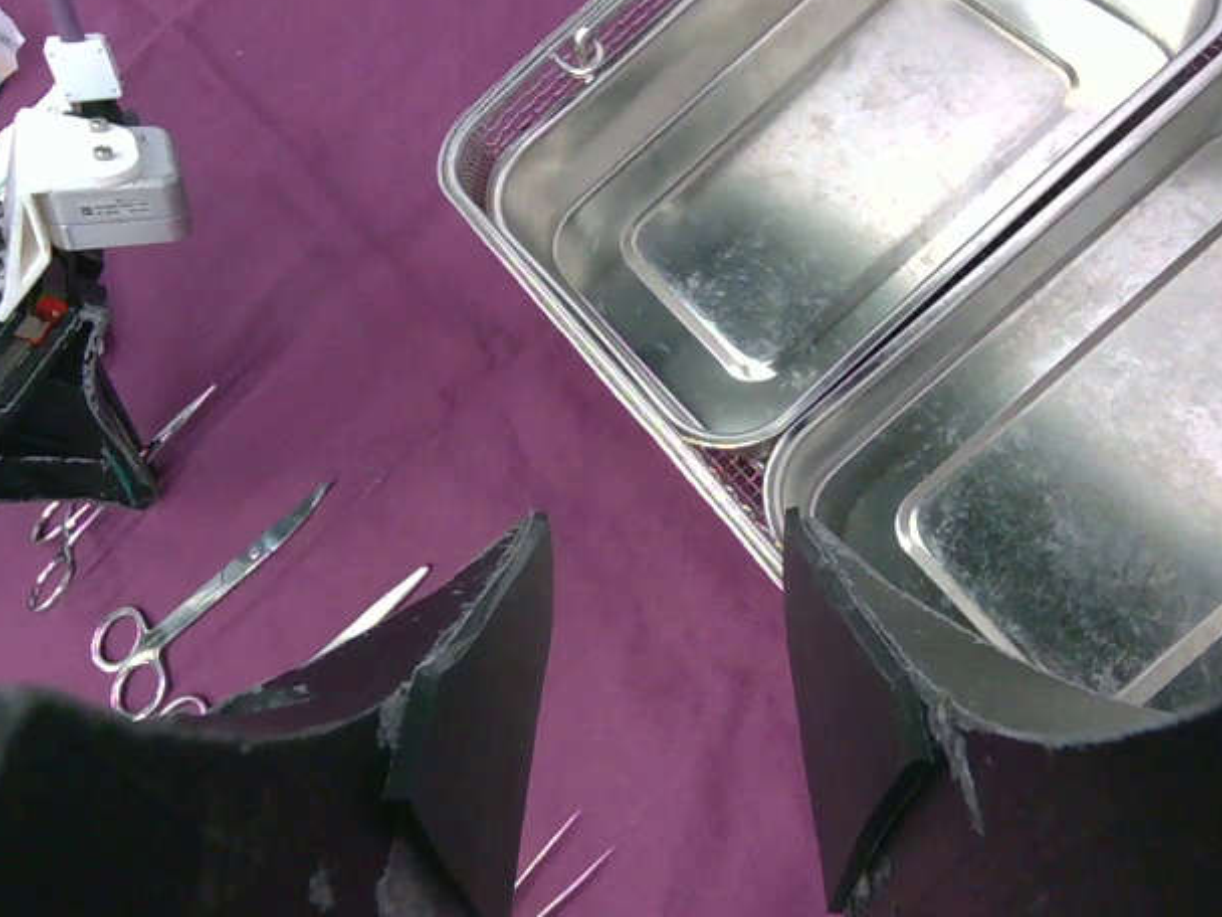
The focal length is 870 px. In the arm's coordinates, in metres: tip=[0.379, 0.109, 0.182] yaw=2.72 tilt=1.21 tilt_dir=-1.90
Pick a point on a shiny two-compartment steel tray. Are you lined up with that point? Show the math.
Shiny two-compartment steel tray: at (1172, 453)
Spot straight below the gripper: (784, 627)
Error right in the image: about 0.130 m
Error up in the image: about 0.052 m
Image right, in the arm's axes = (cos(yaw), sin(yaw)) = (cos(2.72), sin(2.72)) = (-0.912, 0.409)
Image up, in the arm's axes = (-sin(yaw), cos(yaw)) = (-0.409, -0.912)
Move = error right * image right + error up * image up = 0.130 * (-0.912, 0.409) + 0.052 * (-0.409, -0.912) = (-0.140, 0.006) m
Goal = tip + move = (0.379, 0.109) + (-0.140, 0.006) = (0.239, 0.115) m
Length of the move = sqrt((-0.140)^2 + 0.006^2) = 0.140 m
Lined up (within 0.02 m)? 0.140 >= 0.02, so no
